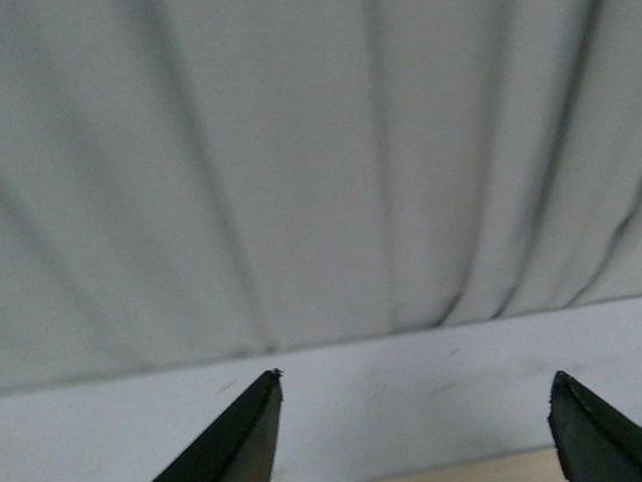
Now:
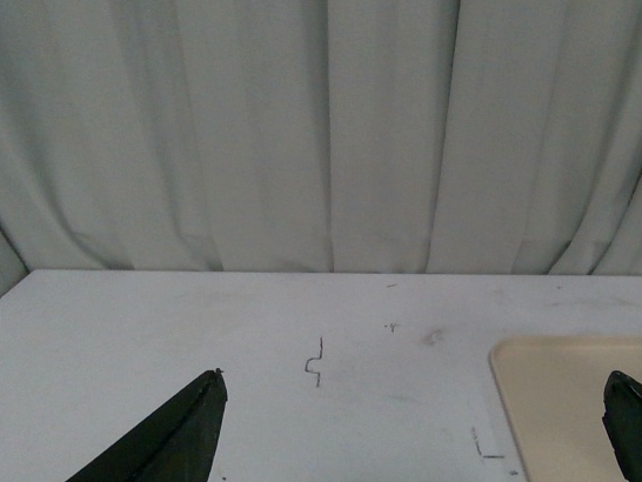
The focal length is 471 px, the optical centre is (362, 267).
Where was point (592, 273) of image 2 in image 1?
[499, 317]
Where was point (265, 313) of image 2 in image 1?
[32, 477]
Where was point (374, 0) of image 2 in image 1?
out of view
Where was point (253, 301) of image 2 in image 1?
[21, 454]
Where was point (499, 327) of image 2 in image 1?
[364, 449]
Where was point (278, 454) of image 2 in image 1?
out of view
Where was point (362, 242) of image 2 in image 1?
[168, 342]
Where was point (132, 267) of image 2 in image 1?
out of view
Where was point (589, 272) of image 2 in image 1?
[496, 316]
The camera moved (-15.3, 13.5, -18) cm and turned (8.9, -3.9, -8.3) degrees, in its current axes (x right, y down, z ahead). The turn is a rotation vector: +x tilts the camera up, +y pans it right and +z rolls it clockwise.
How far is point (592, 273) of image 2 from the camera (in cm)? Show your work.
Same point in image 1: (499, 317)
Lens distortion: small
With the camera's turn undone = (499, 317) rotated by (-8.9, 3.9, 8.3) degrees = (525, 418)
Parallax in y = 418 − 273 = 145 px
Pixels from centre = 418 − 267 = 151 px
Depth = (focal length × move down − pixels from centre × move ahead) / parallax = (471 × 13.5 − 151 × (-18)) / 145 = (6358.5 − (-2718)) / 145 = 9076.5 / 145 = 62.6 cm
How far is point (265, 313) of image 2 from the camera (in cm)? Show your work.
Same point in image 1: (32, 477)
Lens distortion: small
With the camera's turn undone = (32, 477) rotated by (-8.9, 3.9, 8.3) degrees = (23, 508)
Parallax in x = 23 − 265 = -242 px
Pixels from centre = 23 − 362 = -339 px
Depth = (focal length × move right − pixels from centre × move ahead) / parallax = (471 × (-15.3) − (-339) × (-18)) / (-242) = (-7206.3 − 6102) / (-242) = -13308.3 / (-242) = 55.0 cm
